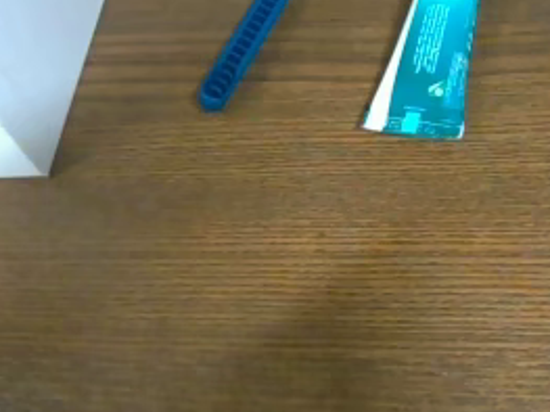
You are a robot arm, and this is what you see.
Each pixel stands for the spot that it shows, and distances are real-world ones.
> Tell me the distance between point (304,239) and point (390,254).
Looks like 0.029 m.
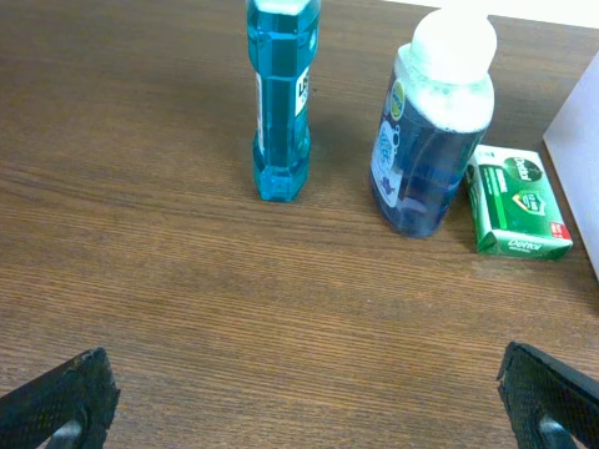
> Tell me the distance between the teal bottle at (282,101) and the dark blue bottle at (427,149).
Looks like 0.086 m.
